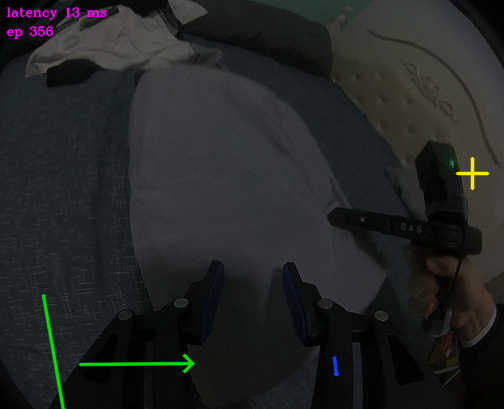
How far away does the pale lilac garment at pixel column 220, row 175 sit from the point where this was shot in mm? 162
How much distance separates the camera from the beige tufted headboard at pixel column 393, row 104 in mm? 592
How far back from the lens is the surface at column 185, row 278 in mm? 118
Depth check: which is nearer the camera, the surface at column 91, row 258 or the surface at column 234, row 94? surface at column 91, row 258
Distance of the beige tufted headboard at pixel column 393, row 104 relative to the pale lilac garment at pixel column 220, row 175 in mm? 906
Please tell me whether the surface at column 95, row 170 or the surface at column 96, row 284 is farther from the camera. surface at column 95, row 170
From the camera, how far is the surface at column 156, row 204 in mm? 135
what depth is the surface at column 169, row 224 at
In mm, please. 131
